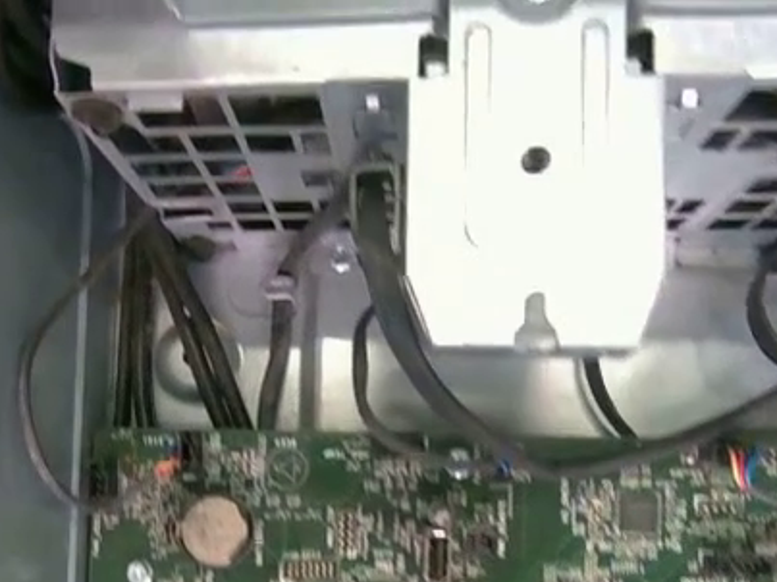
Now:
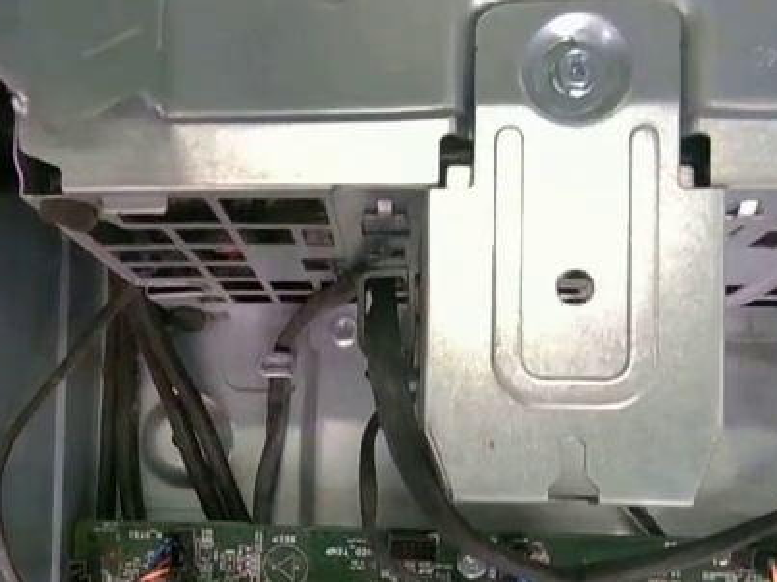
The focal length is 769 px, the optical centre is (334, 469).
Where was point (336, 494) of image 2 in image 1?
[334, 405]
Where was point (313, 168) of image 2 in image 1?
[309, 63]
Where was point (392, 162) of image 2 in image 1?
[378, 56]
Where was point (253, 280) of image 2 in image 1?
[258, 200]
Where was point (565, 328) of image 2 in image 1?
[528, 195]
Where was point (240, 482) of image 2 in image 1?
[245, 397]
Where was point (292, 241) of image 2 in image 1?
[292, 150]
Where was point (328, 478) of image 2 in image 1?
[327, 392]
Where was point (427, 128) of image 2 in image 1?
[408, 28]
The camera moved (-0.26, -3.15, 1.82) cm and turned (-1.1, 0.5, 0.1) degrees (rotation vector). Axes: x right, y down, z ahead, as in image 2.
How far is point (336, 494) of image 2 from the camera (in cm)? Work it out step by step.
In image 1: (334, 405)
Lens distortion: small
Corrected for the turn = (334, 405) rotated by (1.1, -0.5, -0.1) degrees = (327, 390)
Shift in y = 390 - 494 = -104 px
Pixels from centre = 390 - 469 = -79 px
Depth = (focal length * move down - pixels from centre * move ahead) / shift = (769 * (-3.15) - (-79) * 1.82) / (-104) = (-2422.35 - (-143.78)) / (-104) = -2278.57 / (-104) = 21.9 cm
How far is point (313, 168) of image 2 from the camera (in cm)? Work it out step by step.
In image 1: (309, 63)
Lens distortion: small
Corrected for the turn = (309, 63) rotated by (1.1, -0.5, -0.1) degrees = (301, 44)
Shift in y = 44 - 168 = -124 px
Pixels from centre = 44 - 469 = -425 px
Depth = (focal length * move down - pixels from centre * move ahead) / shift = (769 * (-3.15) - (-425) * 1.82) / (-124) = (-2422.35 - (-773.5)) / (-124) = -1648.85 / (-124) = 13.3 cm
